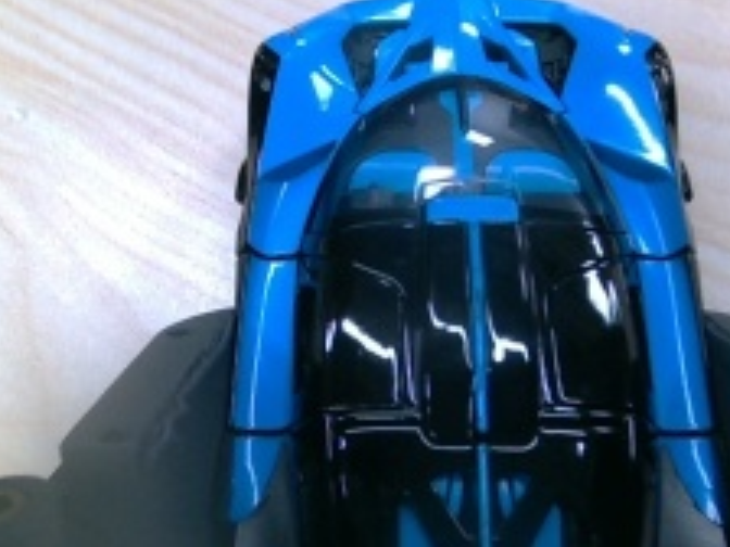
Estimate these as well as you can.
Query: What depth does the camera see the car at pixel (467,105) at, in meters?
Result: ~0.092 m.
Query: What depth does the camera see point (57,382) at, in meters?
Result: ~0.121 m.
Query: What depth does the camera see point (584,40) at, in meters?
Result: ~0.097 m.
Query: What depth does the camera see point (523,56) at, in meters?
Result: ~0.097 m.
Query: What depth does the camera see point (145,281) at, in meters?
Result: ~0.128 m.
